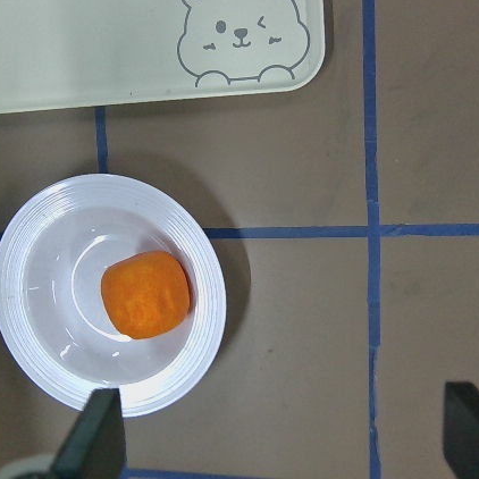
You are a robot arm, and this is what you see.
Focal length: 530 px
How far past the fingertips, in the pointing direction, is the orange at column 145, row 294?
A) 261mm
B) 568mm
A
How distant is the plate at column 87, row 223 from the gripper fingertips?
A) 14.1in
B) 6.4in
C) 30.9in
A
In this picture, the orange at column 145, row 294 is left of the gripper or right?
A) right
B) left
B
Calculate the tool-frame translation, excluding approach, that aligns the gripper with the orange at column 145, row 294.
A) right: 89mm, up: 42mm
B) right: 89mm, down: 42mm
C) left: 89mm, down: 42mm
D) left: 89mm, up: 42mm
C
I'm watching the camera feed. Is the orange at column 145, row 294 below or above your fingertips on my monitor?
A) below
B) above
B
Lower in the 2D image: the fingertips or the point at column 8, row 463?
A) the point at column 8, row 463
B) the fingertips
A
